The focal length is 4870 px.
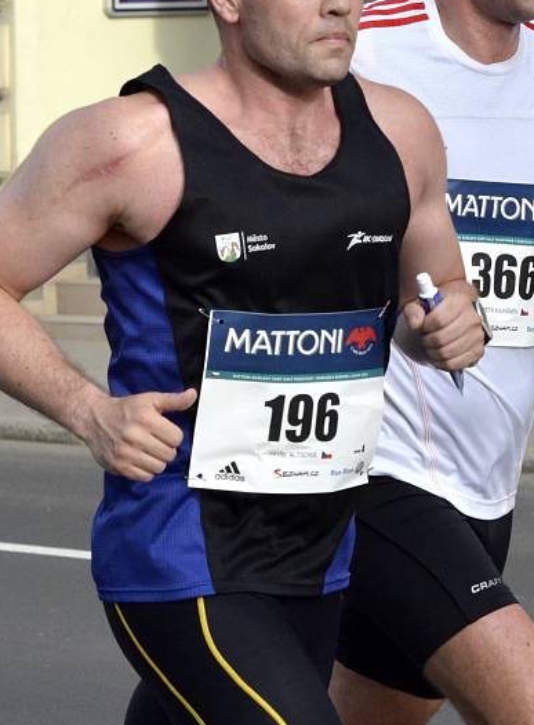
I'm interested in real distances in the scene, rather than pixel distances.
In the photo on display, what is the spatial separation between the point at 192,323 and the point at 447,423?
5.84 feet

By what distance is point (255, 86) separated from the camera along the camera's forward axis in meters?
7.62

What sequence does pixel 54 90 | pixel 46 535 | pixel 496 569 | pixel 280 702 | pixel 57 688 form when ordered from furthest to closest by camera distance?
pixel 54 90
pixel 46 535
pixel 57 688
pixel 496 569
pixel 280 702

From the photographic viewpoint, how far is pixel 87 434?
7.17 meters

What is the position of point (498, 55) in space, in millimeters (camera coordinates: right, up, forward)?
(449, 595, 9443)

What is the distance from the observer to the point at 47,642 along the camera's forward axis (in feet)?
48.1

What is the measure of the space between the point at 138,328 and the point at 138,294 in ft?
0.18

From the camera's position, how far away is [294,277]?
24.3 feet

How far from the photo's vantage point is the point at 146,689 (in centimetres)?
788

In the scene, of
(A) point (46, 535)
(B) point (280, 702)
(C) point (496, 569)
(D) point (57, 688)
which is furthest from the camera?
(A) point (46, 535)

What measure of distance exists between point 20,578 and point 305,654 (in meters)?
9.23

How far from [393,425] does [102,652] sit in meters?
5.39

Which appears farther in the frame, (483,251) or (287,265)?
(483,251)

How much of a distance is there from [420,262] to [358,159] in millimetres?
512

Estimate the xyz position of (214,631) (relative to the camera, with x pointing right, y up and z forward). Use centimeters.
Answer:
(-8, -41, 738)

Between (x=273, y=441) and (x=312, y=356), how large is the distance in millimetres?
153

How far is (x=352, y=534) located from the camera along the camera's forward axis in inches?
312

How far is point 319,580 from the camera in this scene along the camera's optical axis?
7.67 metres

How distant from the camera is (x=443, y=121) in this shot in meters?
9.26

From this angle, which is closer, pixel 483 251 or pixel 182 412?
pixel 182 412

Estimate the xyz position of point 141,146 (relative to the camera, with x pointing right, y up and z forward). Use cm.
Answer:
(-19, 33, 737)

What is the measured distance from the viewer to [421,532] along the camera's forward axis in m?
8.69

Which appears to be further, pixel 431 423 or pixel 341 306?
pixel 431 423
